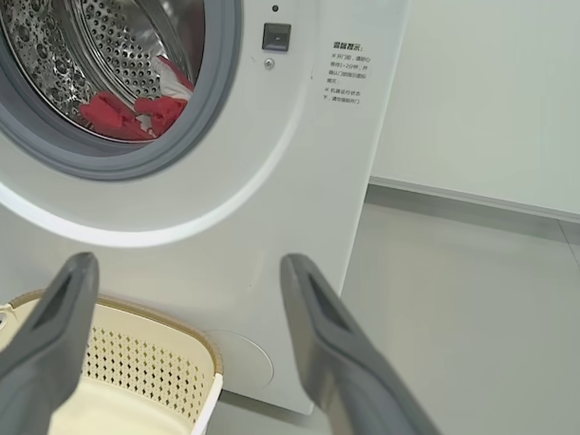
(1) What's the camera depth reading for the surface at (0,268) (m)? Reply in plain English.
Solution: 0.53 metres, roughly.
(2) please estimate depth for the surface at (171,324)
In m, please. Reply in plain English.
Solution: 0.51 metres from the camera.
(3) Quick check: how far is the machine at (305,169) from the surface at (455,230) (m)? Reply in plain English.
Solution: My estimate is 0.76 metres.
